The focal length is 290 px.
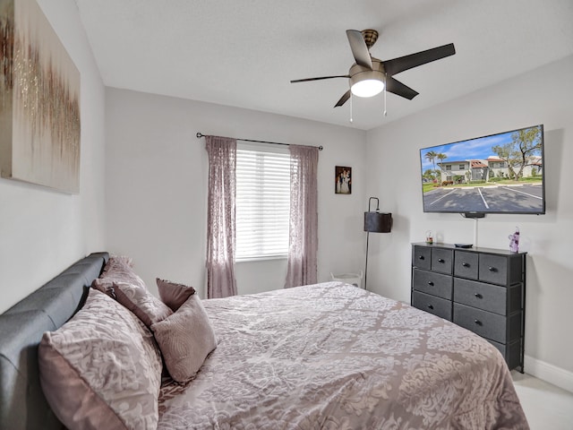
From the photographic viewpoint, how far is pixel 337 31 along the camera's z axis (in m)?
2.11

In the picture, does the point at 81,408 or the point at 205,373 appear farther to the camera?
the point at 205,373

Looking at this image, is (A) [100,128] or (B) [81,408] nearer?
(B) [81,408]

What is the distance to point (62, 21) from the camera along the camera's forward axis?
1.55 meters

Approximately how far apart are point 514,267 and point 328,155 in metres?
2.59

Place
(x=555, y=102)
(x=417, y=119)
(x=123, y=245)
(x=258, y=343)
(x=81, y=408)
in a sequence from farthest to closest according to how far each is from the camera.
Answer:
1. (x=417, y=119)
2. (x=123, y=245)
3. (x=555, y=102)
4. (x=258, y=343)
5. (x=81, y=408)

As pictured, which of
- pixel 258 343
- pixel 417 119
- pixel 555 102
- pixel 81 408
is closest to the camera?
pixel 81 408

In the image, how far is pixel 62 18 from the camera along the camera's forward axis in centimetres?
155

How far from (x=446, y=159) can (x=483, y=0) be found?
1728 mm

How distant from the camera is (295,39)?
7.25 feet

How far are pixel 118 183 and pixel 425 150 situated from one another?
3527 mm

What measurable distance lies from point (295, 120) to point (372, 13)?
220cm

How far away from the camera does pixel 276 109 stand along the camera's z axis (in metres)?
3.75

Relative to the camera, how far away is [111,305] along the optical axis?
1227 mm

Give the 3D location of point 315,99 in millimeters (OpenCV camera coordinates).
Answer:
(339, -1340, 3387)

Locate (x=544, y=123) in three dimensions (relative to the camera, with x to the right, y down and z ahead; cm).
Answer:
(231, -82, 260)

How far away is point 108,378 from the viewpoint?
879mm

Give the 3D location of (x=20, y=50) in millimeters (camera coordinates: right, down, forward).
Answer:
(-896, -553, 979)

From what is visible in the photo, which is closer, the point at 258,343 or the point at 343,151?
the point at 258,343

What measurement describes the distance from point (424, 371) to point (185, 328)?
1149mm

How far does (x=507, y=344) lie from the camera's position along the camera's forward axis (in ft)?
8.31

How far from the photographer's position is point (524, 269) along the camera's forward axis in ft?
8.82

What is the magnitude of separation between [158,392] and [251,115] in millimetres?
3286
